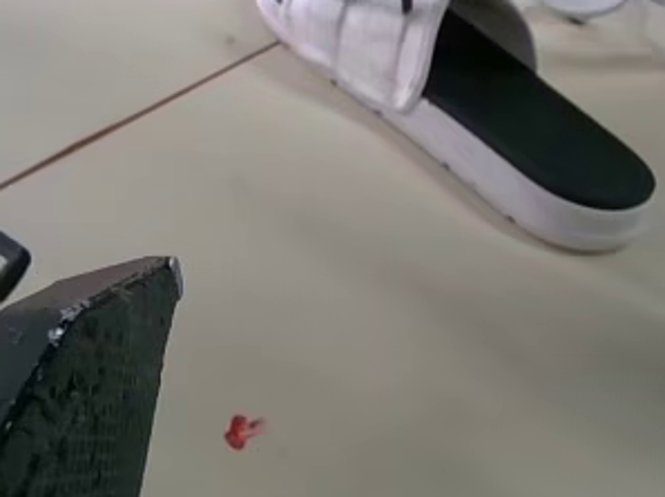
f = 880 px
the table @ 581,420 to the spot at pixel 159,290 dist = 9.3 inches
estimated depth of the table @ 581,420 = 11.9 inches
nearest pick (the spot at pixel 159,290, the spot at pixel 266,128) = the spot at pixel 159,290
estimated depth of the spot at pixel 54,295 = 3.2 inches
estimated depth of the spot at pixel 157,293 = 3.9 inches
